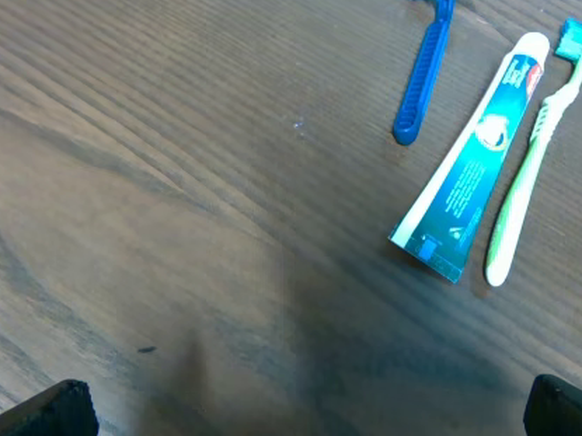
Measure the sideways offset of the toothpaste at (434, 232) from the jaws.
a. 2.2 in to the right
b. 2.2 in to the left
a. 2.2 in to the right
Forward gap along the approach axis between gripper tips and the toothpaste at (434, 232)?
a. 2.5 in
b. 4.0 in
b. 4.0 in
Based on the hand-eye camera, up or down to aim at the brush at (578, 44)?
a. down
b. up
b. up
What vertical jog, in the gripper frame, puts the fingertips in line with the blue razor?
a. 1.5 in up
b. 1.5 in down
a. 1.5 in up
